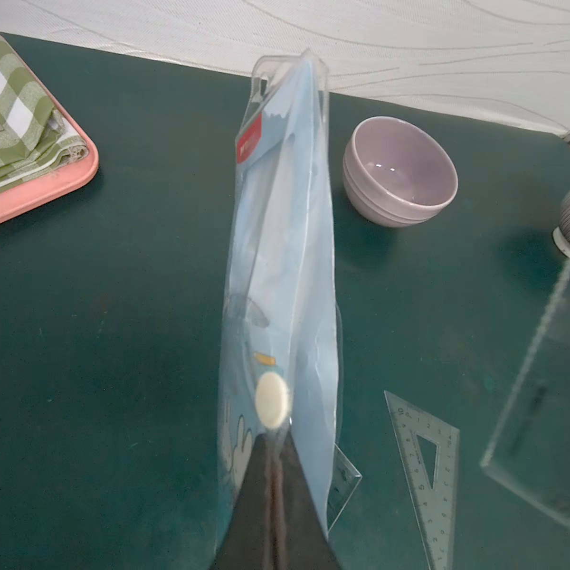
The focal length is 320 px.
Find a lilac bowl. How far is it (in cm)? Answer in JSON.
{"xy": [400, 171], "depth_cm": 34.7}
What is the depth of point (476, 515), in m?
0.23
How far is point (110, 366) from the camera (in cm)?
21.9
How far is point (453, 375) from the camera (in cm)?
28.4
